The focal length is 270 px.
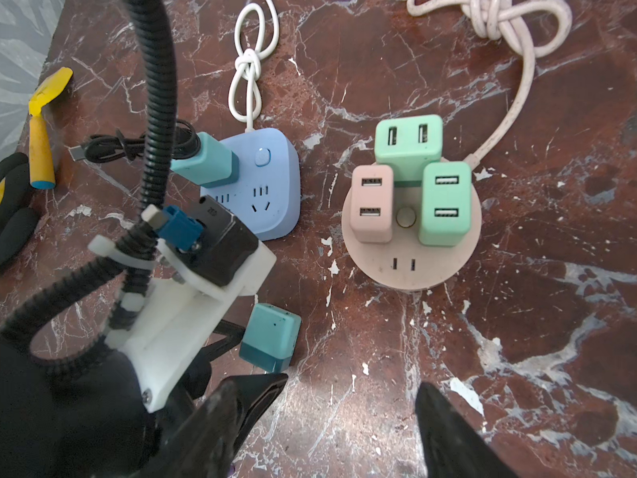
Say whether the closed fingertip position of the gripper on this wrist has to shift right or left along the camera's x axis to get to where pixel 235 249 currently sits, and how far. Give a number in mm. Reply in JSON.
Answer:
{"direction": "left", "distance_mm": 41}

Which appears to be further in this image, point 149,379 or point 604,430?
point 604,430

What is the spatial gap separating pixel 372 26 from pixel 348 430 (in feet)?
1.16

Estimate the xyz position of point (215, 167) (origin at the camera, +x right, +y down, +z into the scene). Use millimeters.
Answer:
(-88, -57, 233)

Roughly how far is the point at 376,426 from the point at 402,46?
318 millimetres

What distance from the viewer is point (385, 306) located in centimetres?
22.3

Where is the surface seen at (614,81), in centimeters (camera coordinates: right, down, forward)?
(22.0, -10.9, 19.8)

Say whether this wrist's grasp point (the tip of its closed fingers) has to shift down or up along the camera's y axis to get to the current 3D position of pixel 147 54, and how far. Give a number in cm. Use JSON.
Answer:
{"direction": "up", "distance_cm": 10.6}

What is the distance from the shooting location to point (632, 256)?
0.18m

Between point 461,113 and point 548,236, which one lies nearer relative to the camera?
point 548,236

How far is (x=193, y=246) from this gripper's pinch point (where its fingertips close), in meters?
0.08

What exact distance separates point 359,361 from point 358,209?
12.5 cm

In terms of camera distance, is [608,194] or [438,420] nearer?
[438,420]

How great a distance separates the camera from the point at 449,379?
19.8 cm

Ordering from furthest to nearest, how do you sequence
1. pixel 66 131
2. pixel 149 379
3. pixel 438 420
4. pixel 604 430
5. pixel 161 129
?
pixel 66 131 > pixel 604 430 > pixel 149 379 > pixel 161 129 > pixel 438 420

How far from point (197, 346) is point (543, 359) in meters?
0.22

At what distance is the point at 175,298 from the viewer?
0.465 feet

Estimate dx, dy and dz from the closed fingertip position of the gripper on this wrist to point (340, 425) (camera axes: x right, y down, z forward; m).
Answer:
(0.018, 0.091, 0.124)

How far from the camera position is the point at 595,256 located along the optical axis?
18.3 cm

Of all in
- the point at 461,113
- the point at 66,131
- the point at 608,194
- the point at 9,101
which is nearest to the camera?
the point at 608,194

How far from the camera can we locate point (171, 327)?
0.452 ft

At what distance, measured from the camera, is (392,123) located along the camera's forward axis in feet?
0.56

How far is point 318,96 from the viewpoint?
0.929ft

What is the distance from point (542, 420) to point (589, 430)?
25 millimetres

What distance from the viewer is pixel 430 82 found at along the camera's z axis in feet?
0.81

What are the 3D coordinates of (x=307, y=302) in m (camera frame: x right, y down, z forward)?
(-0.010, 0.054, 0.246)

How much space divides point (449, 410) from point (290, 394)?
190 millimetres
